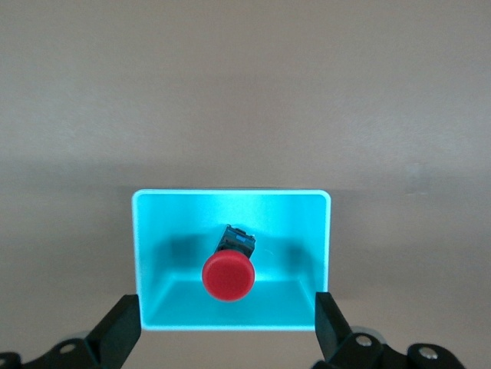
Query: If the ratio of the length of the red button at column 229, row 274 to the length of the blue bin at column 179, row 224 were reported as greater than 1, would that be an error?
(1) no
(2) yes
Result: 2
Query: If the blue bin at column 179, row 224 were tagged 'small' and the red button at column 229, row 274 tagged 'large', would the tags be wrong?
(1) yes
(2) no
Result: 1
